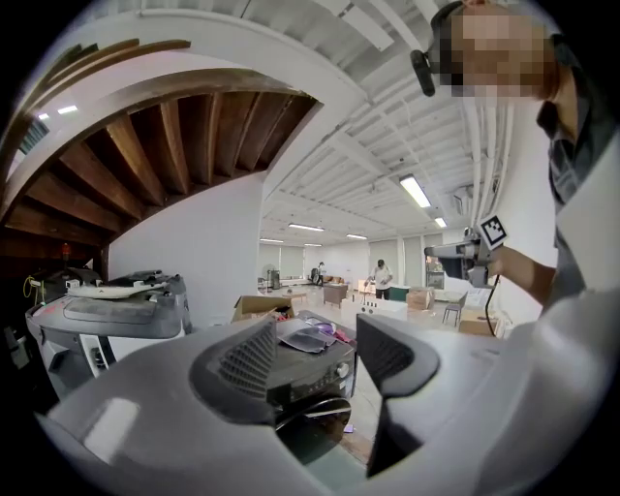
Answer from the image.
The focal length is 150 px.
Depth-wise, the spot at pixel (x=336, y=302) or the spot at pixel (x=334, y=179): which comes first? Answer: The spot at pixel (x=334, y=179)
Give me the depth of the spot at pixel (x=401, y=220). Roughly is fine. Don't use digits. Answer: Thirteen feet
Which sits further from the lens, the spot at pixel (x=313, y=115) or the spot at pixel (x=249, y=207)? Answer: The spot at pixel (x=249, y=207)
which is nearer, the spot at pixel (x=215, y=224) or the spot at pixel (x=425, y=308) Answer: The spot at pixel (x=215, y=224)
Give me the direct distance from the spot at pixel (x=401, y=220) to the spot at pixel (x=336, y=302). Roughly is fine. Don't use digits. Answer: Eleven feet
